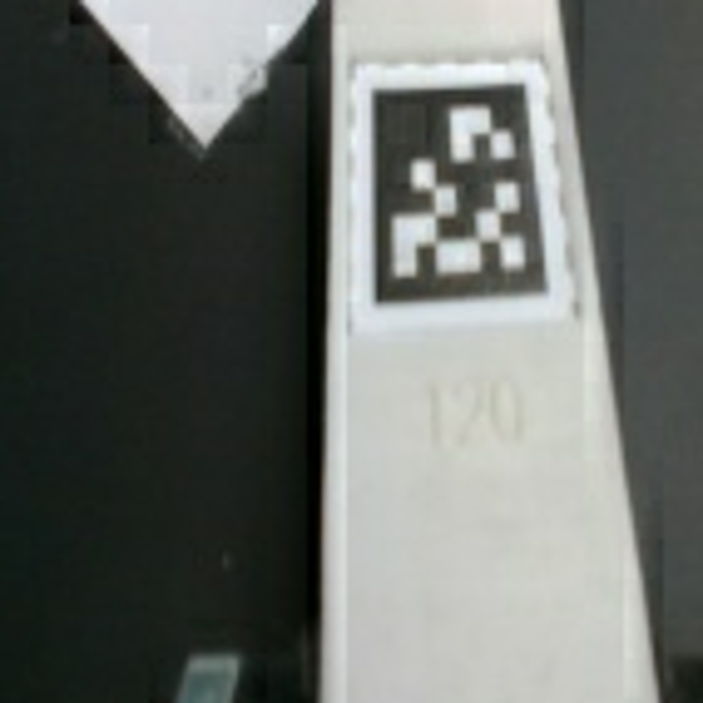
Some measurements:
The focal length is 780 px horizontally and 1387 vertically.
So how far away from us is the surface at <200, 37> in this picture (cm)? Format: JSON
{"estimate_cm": 15.1}
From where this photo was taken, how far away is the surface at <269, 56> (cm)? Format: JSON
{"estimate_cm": 14.8}
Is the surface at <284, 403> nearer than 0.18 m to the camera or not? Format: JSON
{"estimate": true}
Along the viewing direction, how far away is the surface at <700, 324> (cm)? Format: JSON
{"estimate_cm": 12.6}
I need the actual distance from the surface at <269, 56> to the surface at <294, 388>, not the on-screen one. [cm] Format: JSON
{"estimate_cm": 4.3}
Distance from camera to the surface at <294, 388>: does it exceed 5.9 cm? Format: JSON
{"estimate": true}
